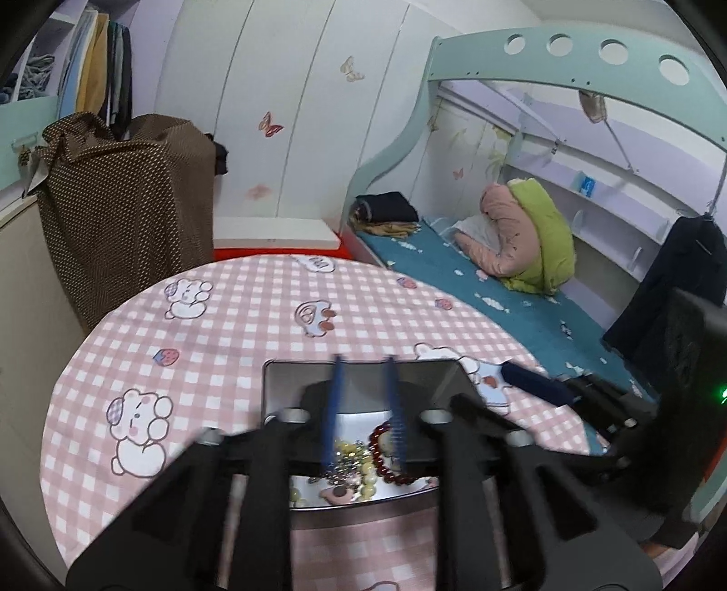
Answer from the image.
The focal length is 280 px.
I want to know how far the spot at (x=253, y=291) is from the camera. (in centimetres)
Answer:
Its depth is about 32.6 cm.
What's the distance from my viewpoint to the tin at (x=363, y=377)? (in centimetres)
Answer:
18.7 cm.
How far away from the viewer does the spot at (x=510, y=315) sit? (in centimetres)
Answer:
Close to 104.8 cm.
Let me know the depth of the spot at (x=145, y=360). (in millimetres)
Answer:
I'd estimate 193 mm.
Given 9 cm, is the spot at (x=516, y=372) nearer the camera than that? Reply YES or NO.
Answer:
NO.
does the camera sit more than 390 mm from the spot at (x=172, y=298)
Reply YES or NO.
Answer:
NO.
